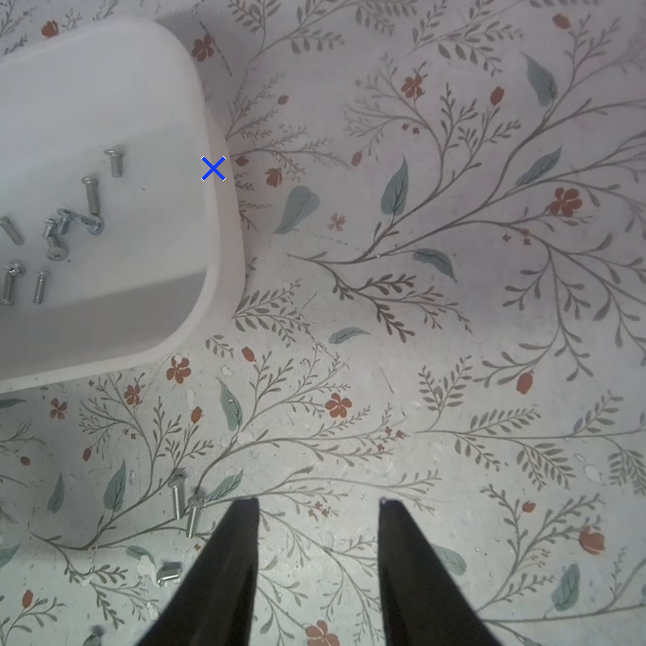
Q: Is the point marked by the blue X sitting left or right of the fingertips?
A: The point marked by the blue X? left.
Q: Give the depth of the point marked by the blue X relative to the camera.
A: Looks like 167 mm.
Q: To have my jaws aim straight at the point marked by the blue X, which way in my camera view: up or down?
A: Needs to go up.
